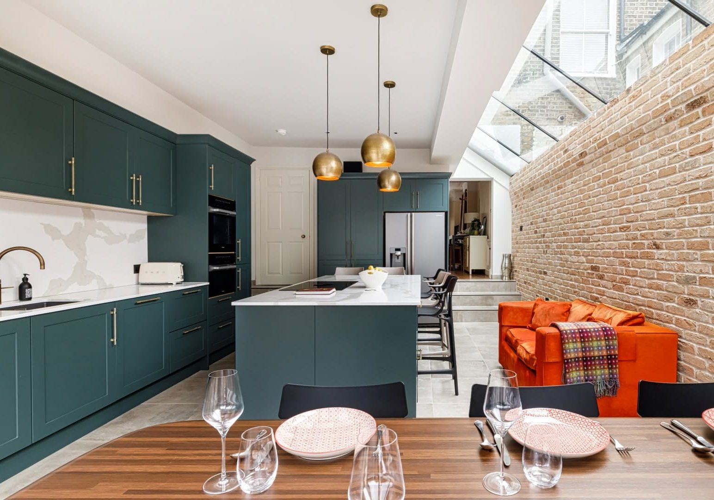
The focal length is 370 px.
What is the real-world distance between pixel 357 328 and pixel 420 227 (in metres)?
3.92

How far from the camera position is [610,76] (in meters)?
3.44

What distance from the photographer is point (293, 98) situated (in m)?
4.46

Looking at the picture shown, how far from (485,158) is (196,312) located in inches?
233

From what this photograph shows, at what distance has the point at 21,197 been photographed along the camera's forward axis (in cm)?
257

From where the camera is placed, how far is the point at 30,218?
9.08 feet

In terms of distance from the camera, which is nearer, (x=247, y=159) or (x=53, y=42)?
(x=53, y=42)

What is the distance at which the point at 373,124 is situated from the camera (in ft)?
17.8

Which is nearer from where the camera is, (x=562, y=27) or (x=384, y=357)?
(x=384, y=357)

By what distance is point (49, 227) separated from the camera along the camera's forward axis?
2926mm

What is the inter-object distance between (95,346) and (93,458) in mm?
2202

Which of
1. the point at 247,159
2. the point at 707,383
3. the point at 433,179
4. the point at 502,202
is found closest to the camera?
the point at 707,383

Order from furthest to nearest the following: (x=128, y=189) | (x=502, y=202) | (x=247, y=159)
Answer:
(x=502, y=202) > (x=247, y=159) > (x=128, y=189)

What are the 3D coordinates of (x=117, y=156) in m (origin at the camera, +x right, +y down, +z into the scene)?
(-2.09, -0.82, 3.26)

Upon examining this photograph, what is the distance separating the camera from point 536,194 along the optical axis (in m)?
5.82

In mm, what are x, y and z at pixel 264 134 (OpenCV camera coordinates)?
(-1482, -1861, 5980)

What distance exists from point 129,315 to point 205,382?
1.12 meters

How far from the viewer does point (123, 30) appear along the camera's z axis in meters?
3.04

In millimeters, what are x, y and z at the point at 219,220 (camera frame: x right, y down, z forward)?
(-1636, -356, 4441)

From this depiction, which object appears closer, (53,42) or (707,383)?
(707,383)

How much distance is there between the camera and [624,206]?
3305 mm

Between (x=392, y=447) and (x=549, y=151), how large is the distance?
5.51 metres

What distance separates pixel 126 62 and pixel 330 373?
138 inches
